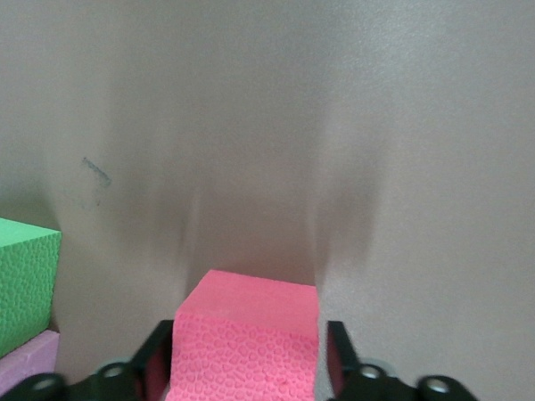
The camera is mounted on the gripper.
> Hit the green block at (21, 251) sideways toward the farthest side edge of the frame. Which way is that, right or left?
Right
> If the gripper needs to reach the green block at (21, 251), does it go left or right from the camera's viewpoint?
Left
